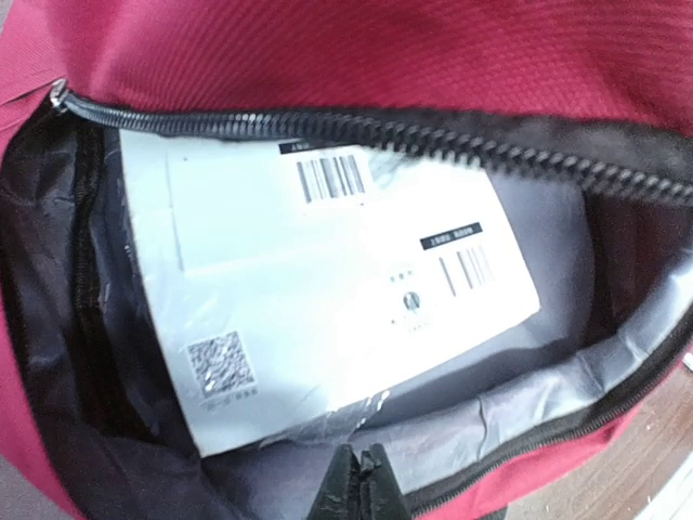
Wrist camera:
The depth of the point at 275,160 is 5.0 inches.
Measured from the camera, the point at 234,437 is 4.2 inches away.
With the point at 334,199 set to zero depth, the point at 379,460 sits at -2.0 inches.
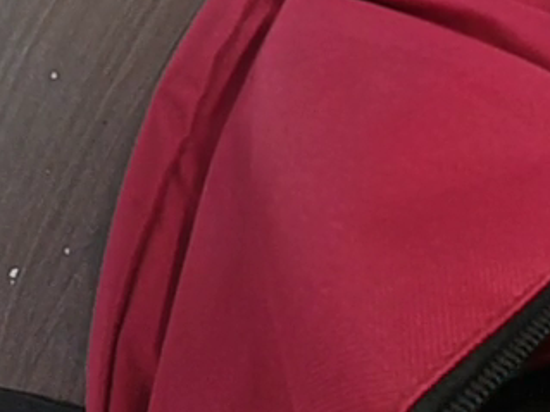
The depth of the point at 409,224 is 5.0 inches.
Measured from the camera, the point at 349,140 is 6.0 inches away.
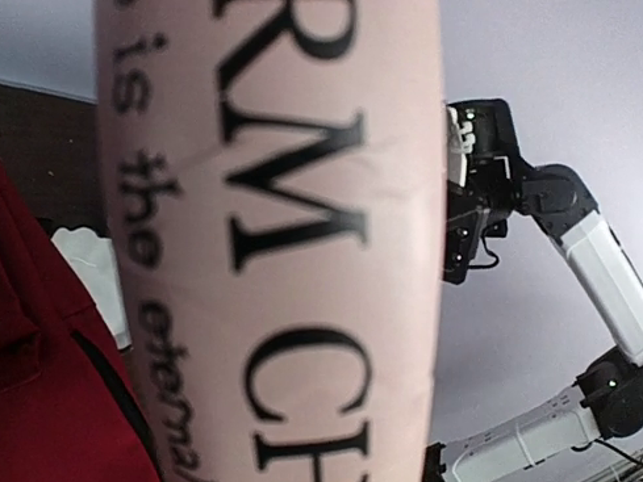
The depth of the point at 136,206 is 1.8 inches.
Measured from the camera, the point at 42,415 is 8.8 inches away.
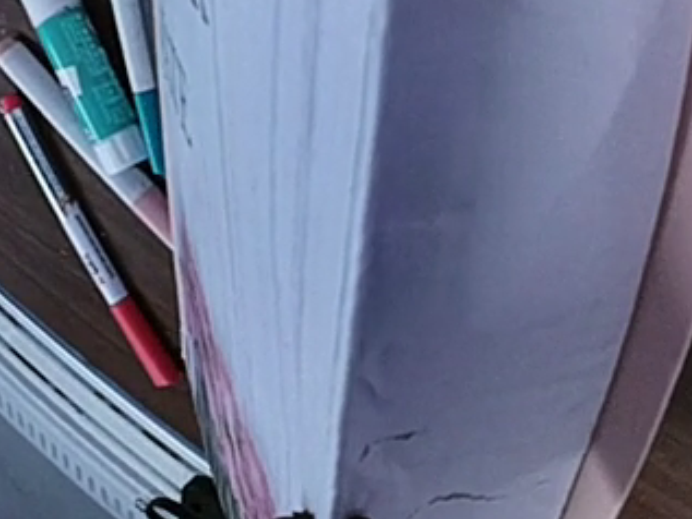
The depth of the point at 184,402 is 13.0 inches.
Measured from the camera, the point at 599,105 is 2.6 inches away.
